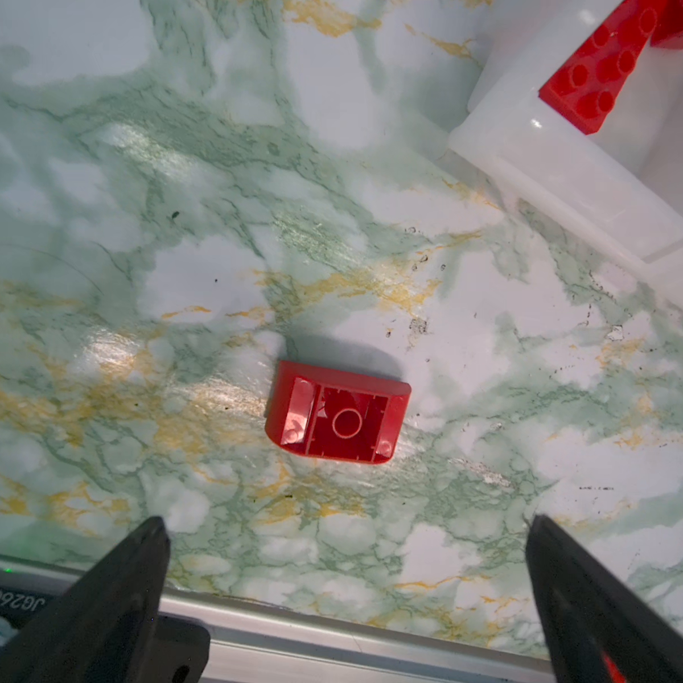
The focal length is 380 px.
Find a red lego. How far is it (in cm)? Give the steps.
Location: (334, 414)
Edges: (271, 404), (400, 427)
Span in pixels = √((400 - 271)² + (427 - 404)²) = 131 px
Actual span ≈ 5.9 cm
Depth = focal length · actual span / span in pixels = 380 · 5.9 / 131 = 17.1 cm
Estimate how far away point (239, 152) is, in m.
0.152
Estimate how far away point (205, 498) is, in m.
0.180
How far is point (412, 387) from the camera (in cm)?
19.4
